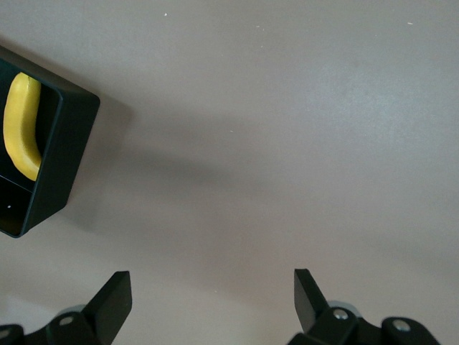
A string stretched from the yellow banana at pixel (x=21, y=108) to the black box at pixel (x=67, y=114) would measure 0.101 m.
